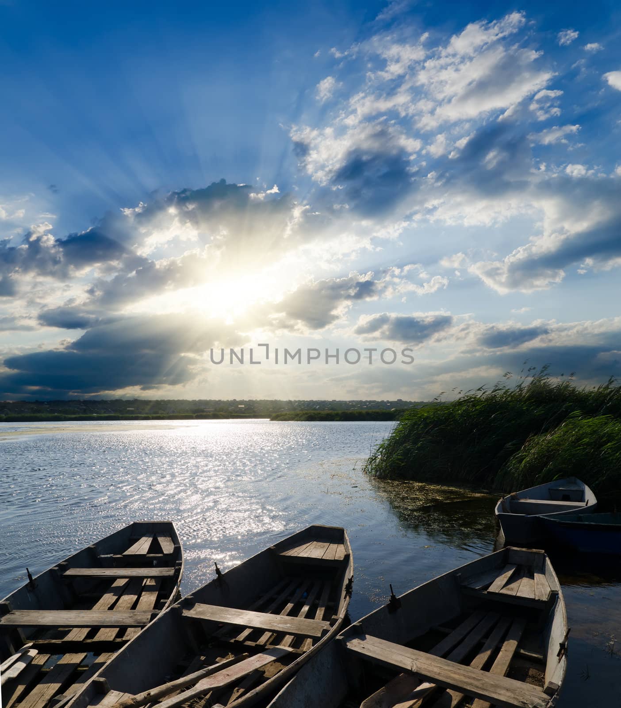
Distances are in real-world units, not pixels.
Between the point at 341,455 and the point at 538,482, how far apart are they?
18162mm

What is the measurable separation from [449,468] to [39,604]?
57.6 feet

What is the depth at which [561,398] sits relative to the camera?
71.0 feet

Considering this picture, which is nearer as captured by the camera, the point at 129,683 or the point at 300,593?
the point at 129,683

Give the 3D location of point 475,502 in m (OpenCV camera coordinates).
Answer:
(6.11, 5.50, 16.73)

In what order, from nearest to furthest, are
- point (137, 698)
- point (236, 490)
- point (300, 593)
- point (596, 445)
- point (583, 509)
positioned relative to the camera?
point (137, 698) < point (300, 593) < point (583, 509) < point (596, 445) < point (236, 490)

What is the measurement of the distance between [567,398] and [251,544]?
54.9ft

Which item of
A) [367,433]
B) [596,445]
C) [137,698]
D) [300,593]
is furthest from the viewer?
[367,433]

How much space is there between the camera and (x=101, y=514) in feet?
54.2

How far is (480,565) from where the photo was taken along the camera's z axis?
7969 millimetres

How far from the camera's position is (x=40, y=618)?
6316 millimetres

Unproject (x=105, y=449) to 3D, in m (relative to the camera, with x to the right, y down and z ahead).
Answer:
(-18.42, 8.60, 40.53)

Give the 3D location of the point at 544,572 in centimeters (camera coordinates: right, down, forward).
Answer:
(407, 380, 785)

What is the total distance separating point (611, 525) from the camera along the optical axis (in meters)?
10.3

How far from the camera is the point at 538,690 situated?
4496mm

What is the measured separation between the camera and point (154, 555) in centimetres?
915

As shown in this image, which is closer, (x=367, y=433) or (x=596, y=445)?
(x=596, y=445)

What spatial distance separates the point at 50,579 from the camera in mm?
7723

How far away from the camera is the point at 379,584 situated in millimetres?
9539

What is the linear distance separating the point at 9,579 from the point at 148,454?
27668 millimetres

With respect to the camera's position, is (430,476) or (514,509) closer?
(514,509)

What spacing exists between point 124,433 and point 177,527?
2245 inches

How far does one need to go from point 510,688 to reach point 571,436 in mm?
14522
